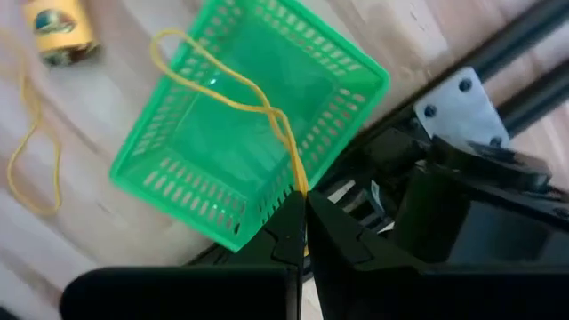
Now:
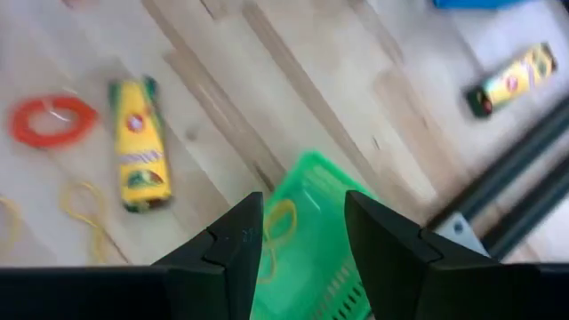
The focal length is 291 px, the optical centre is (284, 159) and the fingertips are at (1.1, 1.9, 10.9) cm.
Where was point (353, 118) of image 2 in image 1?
out of view
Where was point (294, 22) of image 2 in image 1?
out of view
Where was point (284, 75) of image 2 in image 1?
out of view
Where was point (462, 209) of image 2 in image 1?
[474, 64]
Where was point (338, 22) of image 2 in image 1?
out of view
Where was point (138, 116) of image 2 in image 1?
out of view
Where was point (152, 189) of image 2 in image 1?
[67, 36]
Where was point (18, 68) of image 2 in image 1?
out of view
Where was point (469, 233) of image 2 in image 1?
[480, 92]
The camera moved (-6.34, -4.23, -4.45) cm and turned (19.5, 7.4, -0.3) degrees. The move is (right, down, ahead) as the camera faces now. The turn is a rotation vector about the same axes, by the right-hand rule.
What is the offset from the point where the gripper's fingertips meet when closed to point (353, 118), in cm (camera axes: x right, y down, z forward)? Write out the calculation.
In image 1: out of view, so can't triangulate
Depth by eye ≈ 28.5 cm
Right of the camera = (x − centre x) × depth / focal length = (353 − 284) × 28.5 / 291 = 6.8 cm
Down from the camera = (y − centre y) × depth / focal length = (118 − 159) × 28.5 / 291 = -4.0 cm
From the fingertips = (right, down, depth) − fingertips = (6.8, -4.0, 28.5) − (1.1, 1.9, 10.9) = (5.7, -5.9, 17.6) cm
Is that point where the fingertips would close? no
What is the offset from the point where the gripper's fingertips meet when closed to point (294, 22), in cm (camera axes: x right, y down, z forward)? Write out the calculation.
In image 1: out of view, so can't triangulate
Depth by eye ≈ 27.7 cm
Right of the camera ≈ 1.0 cm
Down from the camera ≈ -13.2 cm
From the fingertips = (right, down, depth) − fingertips = (1.0, -13.2, 27.7) − (1.1, 1.9, 10.9) = (-0.1, -15.1, 16.8) cm
Is that point where the fingertips would close? no
